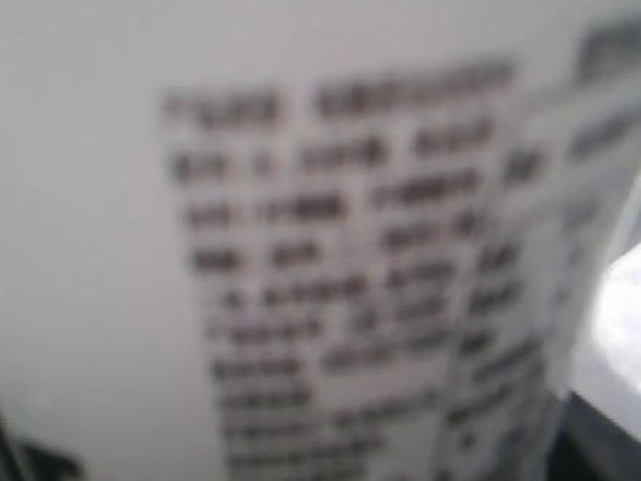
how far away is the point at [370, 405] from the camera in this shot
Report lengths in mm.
62 mm
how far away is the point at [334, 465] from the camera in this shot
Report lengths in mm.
64 mm
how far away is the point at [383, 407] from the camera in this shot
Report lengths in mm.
63 mm
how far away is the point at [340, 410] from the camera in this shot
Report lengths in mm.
62 mm
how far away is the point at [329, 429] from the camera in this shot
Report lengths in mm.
62 mm
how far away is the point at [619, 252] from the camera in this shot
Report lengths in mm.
225 mm
